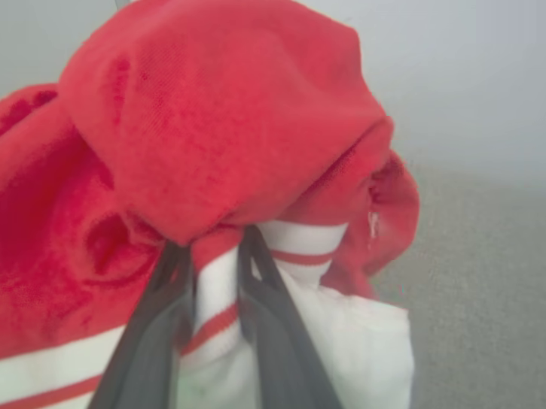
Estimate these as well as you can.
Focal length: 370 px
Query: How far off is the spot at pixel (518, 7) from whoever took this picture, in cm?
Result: Depth: 41.2 cm.
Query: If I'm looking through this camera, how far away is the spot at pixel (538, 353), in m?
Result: The camera is 0.247 m from the spot at pixel (538, 353).
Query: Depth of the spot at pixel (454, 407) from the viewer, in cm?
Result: 22.2 cm from the camera.
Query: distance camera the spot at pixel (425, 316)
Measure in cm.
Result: Maybe 26.4 cm.
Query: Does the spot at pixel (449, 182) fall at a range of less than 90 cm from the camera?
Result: Yes
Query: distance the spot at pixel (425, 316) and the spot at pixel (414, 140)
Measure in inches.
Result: They're about 14.1 in apart.
